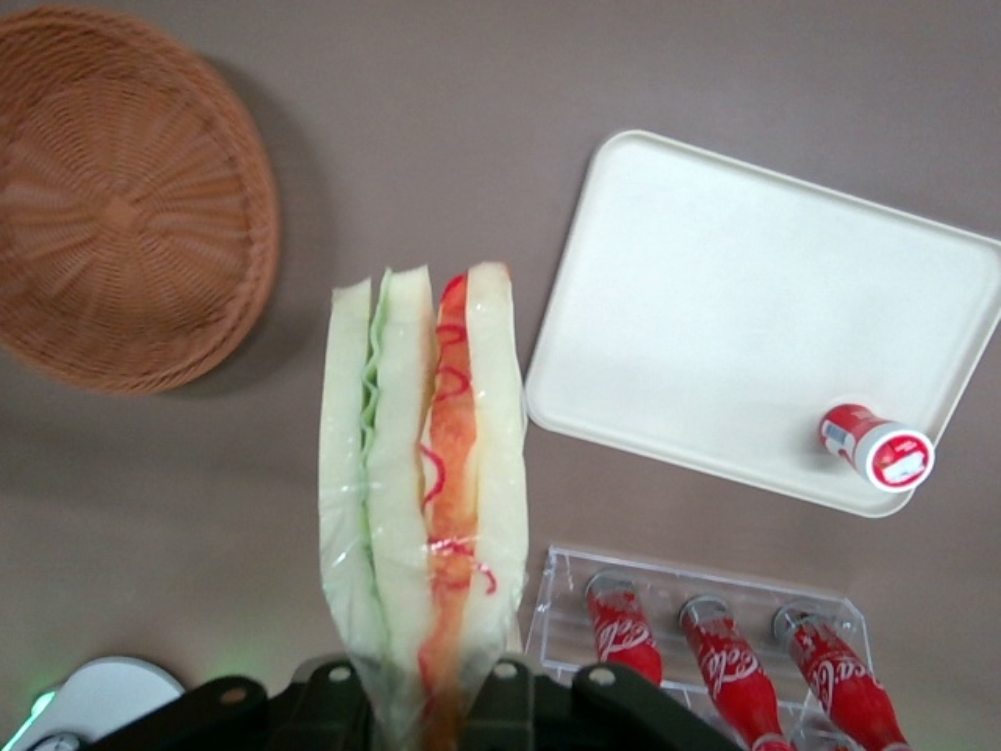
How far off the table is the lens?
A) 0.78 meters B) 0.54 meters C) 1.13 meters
B
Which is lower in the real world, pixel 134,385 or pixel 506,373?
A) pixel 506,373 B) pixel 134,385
B
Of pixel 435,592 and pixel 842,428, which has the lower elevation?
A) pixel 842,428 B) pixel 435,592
A
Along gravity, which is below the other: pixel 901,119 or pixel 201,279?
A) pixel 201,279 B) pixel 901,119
B
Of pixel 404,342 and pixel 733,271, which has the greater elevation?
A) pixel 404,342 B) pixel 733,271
A
